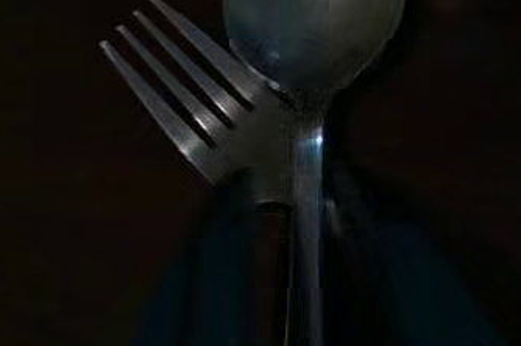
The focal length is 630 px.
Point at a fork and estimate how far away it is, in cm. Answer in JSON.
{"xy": [226, 133], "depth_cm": 11.6}
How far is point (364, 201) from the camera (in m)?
0.090
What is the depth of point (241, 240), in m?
0.083
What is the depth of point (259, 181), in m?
0.108
